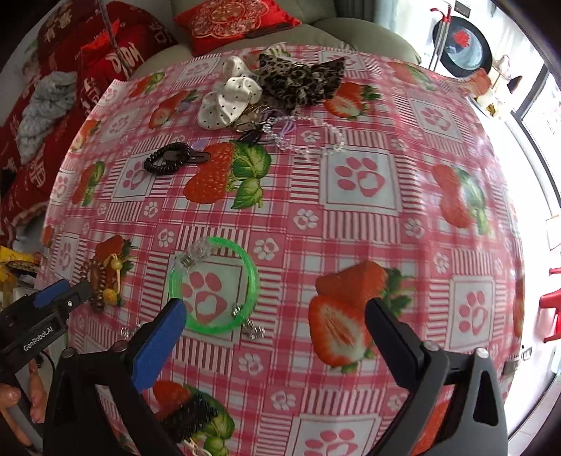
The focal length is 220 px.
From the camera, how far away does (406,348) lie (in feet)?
0.209

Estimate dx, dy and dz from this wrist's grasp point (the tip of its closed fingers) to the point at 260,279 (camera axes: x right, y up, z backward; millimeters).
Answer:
(-12, 5, -36)

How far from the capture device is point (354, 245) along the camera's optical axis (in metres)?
0.164

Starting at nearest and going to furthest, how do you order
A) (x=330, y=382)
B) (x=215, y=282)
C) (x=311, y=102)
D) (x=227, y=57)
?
(x=330, y=382), (x=215, y=282), (x=311, y=102), (x=227, y=57)

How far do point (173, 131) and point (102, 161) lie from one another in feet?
0.482

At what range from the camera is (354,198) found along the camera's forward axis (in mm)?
175

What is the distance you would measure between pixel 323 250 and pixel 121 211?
0.742 feet

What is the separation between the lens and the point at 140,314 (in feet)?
0.551

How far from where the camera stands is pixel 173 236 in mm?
186

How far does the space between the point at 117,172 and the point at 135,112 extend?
0.143 metres

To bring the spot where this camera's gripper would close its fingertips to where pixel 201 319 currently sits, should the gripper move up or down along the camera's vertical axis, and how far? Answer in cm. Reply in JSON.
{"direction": "down", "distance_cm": 2.9}

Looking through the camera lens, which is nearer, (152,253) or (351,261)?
(351,261)

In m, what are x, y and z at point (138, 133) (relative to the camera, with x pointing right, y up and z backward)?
(-0.205, 0.159, -0.249)

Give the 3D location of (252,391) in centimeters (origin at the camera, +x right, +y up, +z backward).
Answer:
(-1.7, -12.0, -14.0)

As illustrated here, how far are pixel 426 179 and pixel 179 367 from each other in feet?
0.960

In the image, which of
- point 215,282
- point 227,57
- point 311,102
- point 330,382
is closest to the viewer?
point 330,382

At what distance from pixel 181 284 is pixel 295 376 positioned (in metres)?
0.121

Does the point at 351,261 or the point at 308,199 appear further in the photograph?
the point at 308,199

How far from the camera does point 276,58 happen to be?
18.9 cm

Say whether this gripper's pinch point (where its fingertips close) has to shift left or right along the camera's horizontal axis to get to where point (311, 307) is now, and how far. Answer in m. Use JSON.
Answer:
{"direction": "right", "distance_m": 0.026}

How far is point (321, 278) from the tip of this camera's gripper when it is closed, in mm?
47

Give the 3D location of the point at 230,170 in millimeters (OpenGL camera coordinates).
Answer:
(-43, 67, -200)

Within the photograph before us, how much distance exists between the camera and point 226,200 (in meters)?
0.190

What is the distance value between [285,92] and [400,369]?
0.254 metres

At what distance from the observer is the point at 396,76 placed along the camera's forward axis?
227 millimetres

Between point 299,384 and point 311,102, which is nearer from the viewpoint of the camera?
point 299,384

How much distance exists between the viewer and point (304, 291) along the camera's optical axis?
15.9 centimetres
